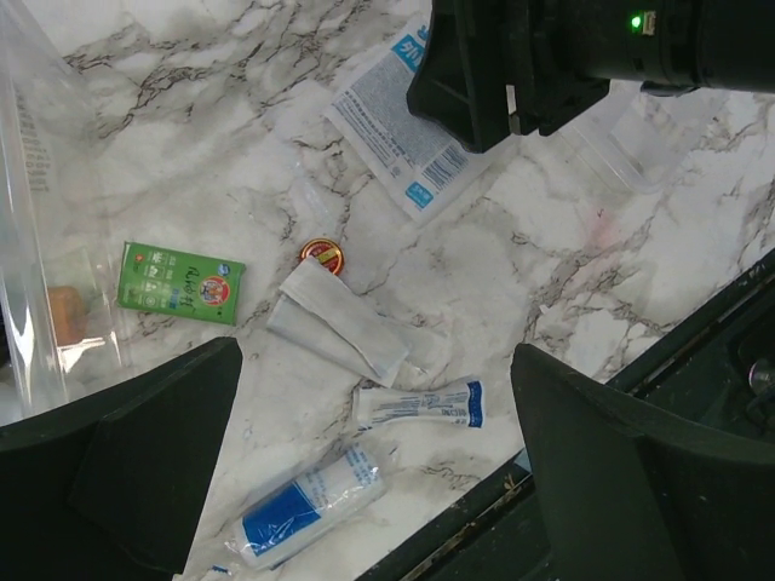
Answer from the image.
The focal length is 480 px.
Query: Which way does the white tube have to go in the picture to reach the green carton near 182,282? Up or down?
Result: up
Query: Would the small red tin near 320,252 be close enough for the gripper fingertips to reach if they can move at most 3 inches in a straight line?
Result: No.
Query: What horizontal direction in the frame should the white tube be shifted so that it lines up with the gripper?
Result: left
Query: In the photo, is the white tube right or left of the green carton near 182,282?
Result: right
